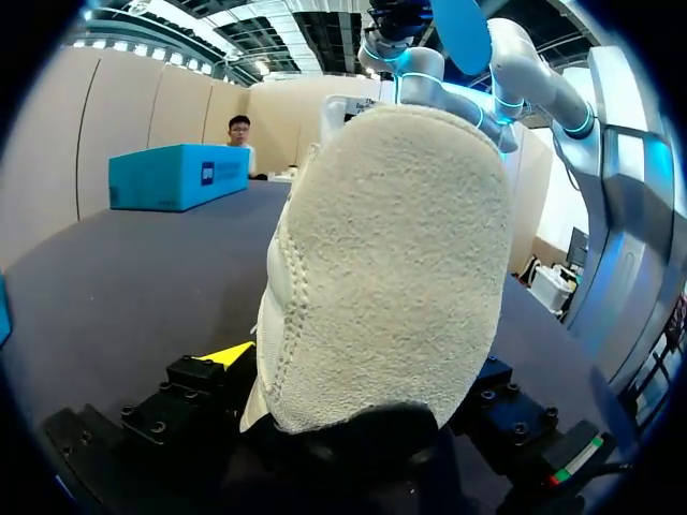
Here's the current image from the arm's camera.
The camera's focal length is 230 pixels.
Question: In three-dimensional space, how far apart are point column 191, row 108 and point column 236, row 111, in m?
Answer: Around 0.632 metres.

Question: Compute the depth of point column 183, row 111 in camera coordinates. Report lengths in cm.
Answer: Looks like 145.2 centimetres.

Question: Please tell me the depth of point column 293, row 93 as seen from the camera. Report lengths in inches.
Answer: I'd say 77.2 inches.

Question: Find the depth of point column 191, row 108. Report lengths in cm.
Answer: 153.9 centimetres or so.

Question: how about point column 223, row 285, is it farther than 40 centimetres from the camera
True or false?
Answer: False.

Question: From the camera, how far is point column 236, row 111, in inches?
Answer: Its depth is about 80.7 inches.

